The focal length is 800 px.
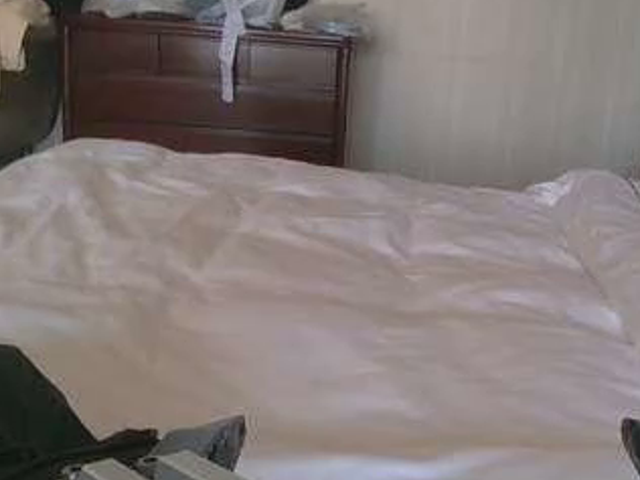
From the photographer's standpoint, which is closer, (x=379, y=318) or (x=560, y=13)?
(x=379, y=318)

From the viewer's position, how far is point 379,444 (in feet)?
2.140

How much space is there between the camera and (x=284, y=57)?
3233 millimetres

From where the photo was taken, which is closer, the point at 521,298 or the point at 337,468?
the point at 337,468

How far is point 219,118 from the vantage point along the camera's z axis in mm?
3323

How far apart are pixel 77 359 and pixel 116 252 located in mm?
341

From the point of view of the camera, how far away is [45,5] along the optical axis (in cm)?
316.0

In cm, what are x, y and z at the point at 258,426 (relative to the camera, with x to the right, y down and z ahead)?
(-5.2, 16.0, 68.7)

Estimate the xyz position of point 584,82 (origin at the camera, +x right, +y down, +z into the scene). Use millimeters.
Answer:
(1240, -743, 3627)

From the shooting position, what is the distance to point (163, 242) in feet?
3.834

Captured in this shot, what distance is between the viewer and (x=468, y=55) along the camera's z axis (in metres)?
3.648

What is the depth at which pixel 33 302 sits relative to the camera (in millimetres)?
901

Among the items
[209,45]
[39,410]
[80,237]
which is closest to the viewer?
[39,410]

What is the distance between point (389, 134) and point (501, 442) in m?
3.197

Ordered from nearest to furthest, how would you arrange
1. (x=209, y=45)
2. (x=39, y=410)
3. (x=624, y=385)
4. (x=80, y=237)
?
1. (x=39, y=410)
2. (x=624, y=385)
3. (x=80, y=237)
4. (x=209, y=45)

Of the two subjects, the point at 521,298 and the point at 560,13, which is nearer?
the point at 521,298

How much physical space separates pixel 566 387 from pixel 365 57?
309.4cm

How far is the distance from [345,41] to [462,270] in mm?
2230

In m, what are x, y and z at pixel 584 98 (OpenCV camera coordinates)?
(1.246, -0.670, 3.644)

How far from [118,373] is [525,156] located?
3.241m

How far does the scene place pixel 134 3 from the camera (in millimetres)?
3287

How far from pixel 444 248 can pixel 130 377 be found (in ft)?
2.081

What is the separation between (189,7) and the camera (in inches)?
130.16
